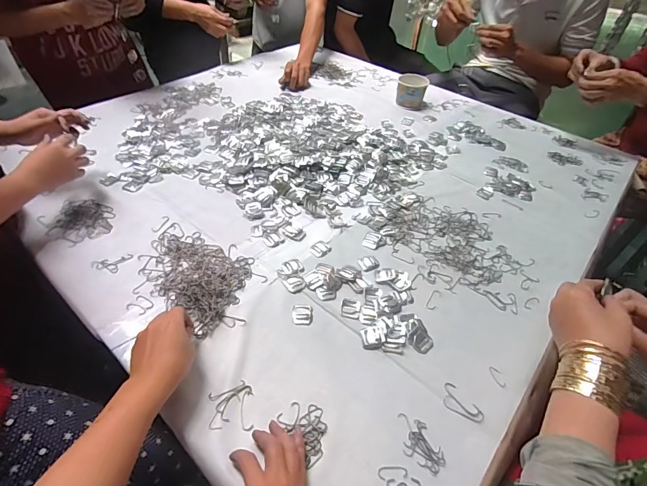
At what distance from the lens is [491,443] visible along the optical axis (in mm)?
465

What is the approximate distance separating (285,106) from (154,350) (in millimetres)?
850

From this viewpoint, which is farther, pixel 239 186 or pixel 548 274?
pixel 239 186

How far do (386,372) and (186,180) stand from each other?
587 millimetres

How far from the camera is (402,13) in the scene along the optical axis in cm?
201.1

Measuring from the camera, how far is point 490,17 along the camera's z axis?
4.472ft

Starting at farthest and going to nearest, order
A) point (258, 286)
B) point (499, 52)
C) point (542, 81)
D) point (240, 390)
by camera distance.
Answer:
point (542, 81), point (499, 52), point (258, 286), point (240, 390)

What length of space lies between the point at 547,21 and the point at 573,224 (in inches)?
33.09

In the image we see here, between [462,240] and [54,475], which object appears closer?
[54,475]

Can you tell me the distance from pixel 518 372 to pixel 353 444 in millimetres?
261

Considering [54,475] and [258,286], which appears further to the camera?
[258,286]

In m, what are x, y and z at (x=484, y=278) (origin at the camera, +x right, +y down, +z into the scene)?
(0.283, 0.062, 0.667)

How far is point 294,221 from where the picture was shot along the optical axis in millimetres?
747

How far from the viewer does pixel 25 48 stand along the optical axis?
1.097 m

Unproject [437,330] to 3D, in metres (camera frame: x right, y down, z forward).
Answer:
(0.176, 0.135, 0.588)

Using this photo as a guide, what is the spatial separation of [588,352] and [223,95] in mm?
1135

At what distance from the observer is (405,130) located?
3.466 feet

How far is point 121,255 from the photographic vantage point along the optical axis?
2.168ft

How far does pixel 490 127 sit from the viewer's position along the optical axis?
3.620 ft

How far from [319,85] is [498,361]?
3.391ft

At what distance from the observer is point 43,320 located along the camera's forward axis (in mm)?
728

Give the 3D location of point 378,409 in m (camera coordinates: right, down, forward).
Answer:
(0.072, 0.216, 0.493)

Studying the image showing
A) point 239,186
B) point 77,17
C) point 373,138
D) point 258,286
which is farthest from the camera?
point 77,17
